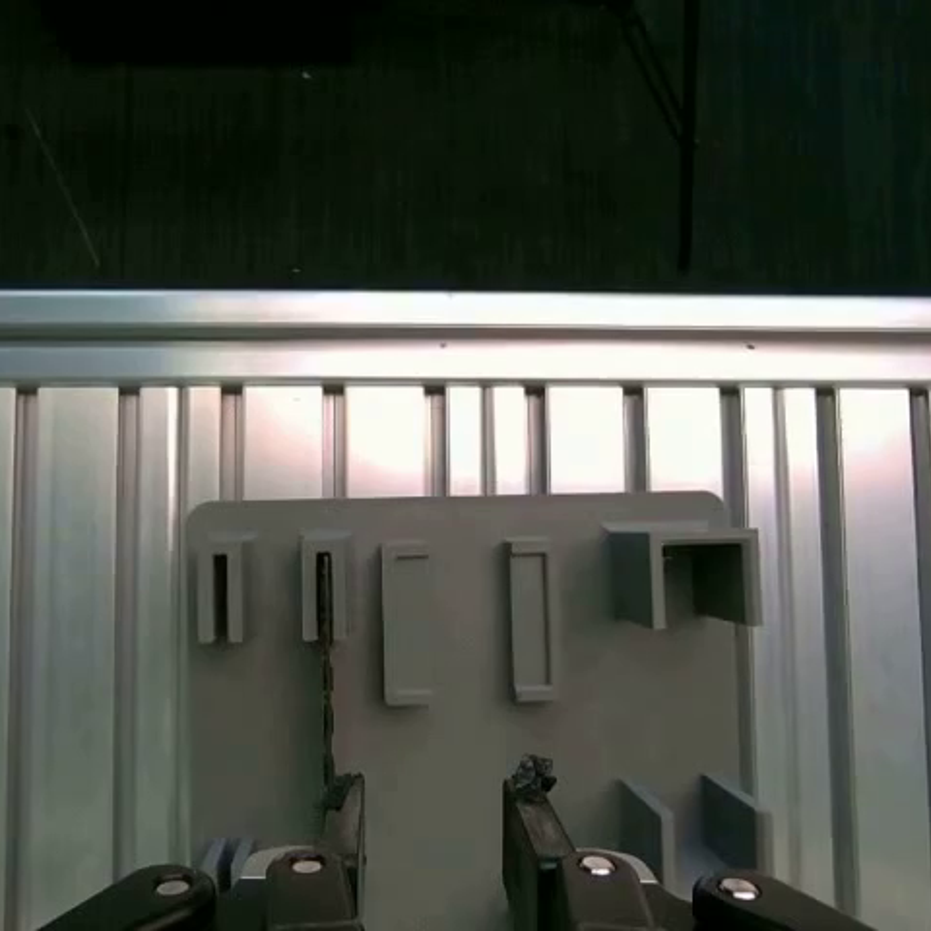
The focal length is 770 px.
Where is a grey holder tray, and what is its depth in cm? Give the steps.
Position in the image: (561, 629)
Opposite edges: (191, 719), (740, 708)
Apparent span = sqrt((740 - 191)^2 + (719 - 708)^2) = 549 px
Physical span ≈ 20.9 cm
Depth = focal length * physical span / apparent span = 770 * 20.9 / 549 = 29.3 cm
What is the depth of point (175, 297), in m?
0.30
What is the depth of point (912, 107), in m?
1.19
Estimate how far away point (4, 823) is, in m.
0.28
